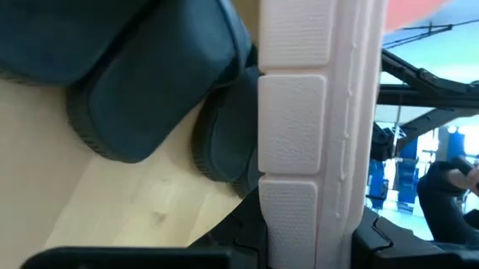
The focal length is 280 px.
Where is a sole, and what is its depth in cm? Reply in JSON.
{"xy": [323, 20], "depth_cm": 6.6}
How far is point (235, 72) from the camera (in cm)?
29.1
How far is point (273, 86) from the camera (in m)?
0.071
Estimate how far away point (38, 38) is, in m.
0.140
